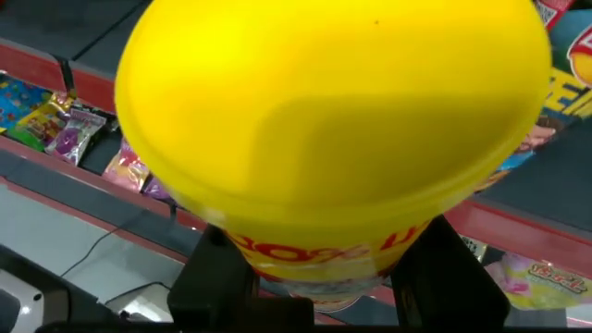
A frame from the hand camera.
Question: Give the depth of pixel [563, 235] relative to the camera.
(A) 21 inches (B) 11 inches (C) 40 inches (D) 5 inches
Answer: (B)

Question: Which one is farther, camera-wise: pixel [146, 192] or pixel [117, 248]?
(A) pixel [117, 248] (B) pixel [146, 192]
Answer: (A)

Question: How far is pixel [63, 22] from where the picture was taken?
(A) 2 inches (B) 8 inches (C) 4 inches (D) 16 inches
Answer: (D)

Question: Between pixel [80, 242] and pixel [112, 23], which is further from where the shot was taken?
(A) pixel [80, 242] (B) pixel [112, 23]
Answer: (A)

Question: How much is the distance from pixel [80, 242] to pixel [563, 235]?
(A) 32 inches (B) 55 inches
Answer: (B)

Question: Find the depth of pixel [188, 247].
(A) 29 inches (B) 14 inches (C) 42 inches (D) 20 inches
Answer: (C)

